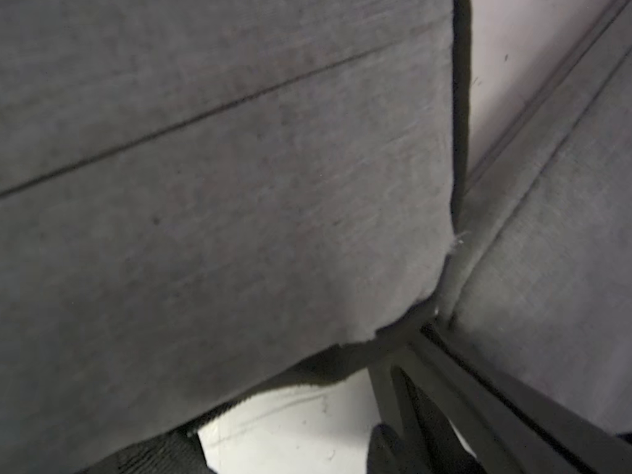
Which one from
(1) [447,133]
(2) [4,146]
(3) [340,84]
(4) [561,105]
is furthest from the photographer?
(4) [561,105]

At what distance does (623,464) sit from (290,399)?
0.312 ft

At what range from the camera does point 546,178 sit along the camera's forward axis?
15.8cm

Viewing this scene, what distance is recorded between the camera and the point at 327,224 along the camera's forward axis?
9.8 cm

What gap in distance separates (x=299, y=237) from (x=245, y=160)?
22 mm

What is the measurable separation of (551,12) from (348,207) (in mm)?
127

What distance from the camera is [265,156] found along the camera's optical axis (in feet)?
0.276

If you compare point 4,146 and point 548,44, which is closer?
point 4,146

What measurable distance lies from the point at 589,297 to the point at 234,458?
0.462ft

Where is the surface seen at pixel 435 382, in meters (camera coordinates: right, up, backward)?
(0.034, -0.040, -0.133)

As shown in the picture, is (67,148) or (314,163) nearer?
(67,148)

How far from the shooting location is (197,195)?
0.257ft

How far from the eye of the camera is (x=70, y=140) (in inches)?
2.47

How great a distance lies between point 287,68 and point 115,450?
0.083 metres

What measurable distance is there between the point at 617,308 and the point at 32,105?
0.205 metres

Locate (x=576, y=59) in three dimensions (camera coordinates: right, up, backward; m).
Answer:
(0.097, 0.064, -0.172)

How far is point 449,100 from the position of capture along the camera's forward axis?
0.112 meters

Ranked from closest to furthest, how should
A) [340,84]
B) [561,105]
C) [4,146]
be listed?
[4,146] → [340,84] → [561,105]

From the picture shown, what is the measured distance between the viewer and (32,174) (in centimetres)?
6.1

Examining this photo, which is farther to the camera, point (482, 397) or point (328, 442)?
point (328, 442)

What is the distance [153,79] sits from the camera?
0.068 metres

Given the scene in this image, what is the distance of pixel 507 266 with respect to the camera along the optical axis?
158 mm

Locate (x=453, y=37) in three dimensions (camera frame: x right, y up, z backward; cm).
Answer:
(3.3, 4.7, -10.8)
